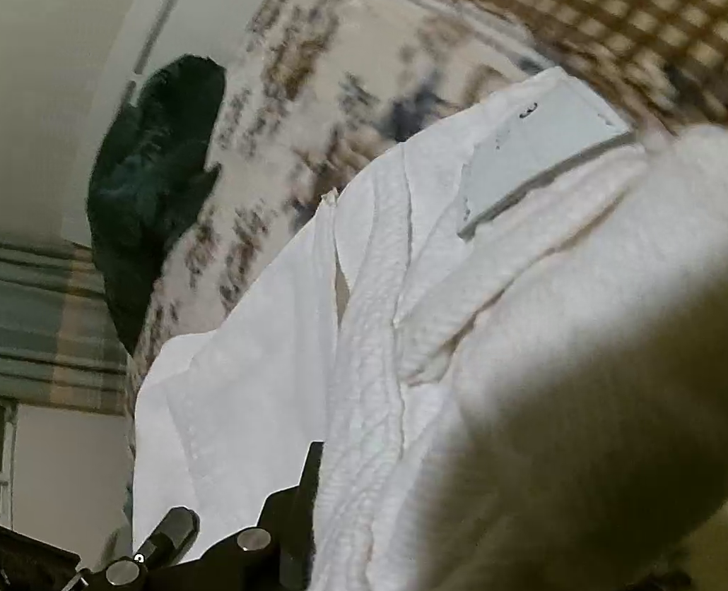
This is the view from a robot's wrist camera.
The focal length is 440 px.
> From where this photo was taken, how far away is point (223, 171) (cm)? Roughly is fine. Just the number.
120
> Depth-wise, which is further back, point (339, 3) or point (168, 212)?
point (168, 212)
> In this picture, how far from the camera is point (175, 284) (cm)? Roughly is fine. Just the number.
134
